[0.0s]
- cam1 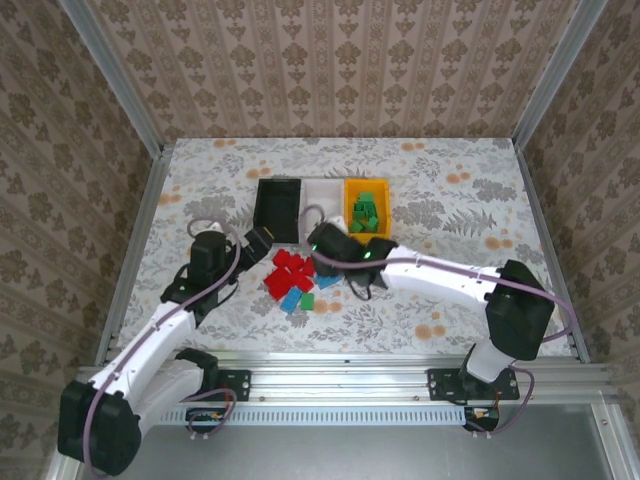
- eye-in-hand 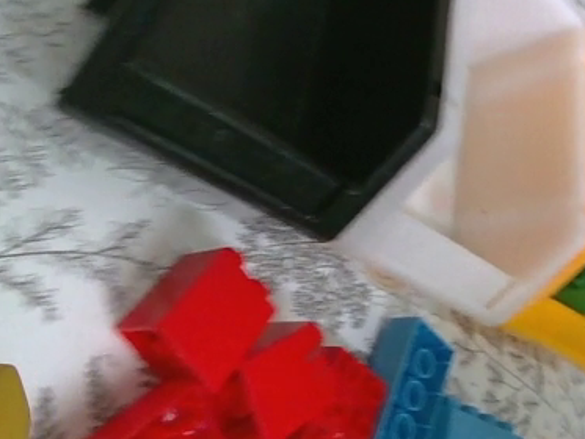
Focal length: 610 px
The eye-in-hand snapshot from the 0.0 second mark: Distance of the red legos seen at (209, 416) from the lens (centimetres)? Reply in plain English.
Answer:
Somewhere near 21 cm.
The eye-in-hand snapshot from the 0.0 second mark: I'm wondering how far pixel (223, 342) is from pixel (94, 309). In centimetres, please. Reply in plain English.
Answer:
Roughly 5 cm in a straight line.
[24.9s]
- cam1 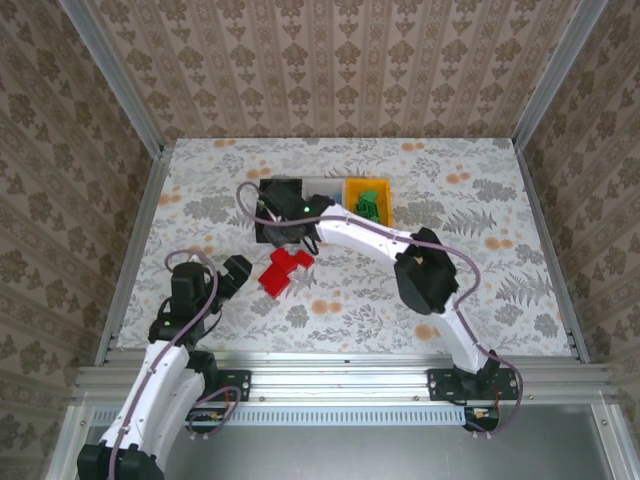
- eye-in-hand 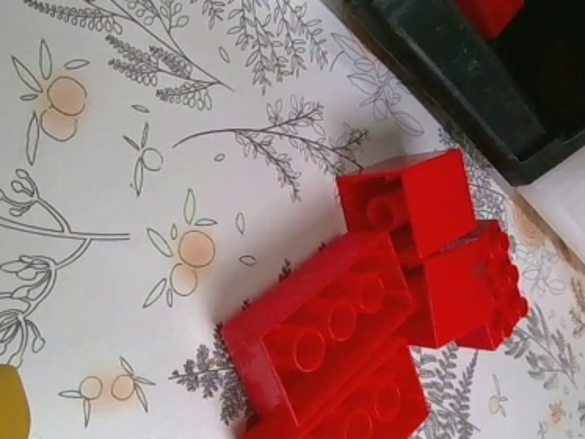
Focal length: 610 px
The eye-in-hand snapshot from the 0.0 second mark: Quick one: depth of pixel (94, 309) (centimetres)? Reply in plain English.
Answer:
Approximately 22 cm.
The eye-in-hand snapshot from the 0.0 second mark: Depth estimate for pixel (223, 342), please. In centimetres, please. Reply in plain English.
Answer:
21 cm.
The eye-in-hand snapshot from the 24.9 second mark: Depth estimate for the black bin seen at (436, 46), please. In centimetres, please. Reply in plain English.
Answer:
Close to 21 cm.
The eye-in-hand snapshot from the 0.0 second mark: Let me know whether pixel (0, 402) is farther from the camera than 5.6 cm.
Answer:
yes
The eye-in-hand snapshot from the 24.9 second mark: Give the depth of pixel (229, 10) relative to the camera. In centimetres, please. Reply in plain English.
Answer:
That's 20 cm.
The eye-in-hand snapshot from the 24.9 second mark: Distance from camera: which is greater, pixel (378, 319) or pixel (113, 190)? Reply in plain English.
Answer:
The more distant is pixel (378, 319).
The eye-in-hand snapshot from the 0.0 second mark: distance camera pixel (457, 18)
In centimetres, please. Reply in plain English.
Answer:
It's 25 cm away.
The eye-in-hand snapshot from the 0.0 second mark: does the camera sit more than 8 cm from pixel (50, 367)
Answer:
yes
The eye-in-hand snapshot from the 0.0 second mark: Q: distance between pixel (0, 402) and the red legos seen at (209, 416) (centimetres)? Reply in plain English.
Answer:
They're about 13 cm apart.
